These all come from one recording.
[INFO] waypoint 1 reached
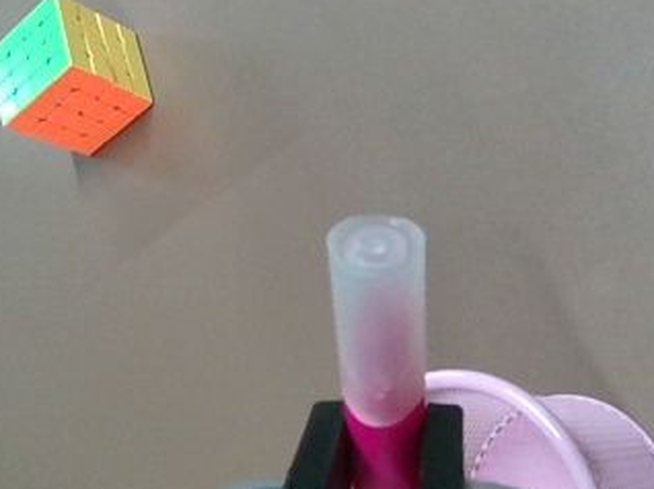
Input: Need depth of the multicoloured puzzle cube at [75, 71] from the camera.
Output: 0.427 m
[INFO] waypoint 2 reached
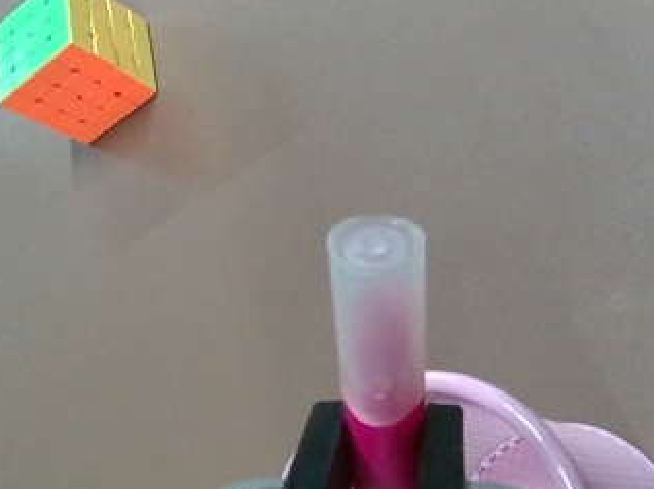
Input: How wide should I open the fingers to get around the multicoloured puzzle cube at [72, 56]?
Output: 0.088 m
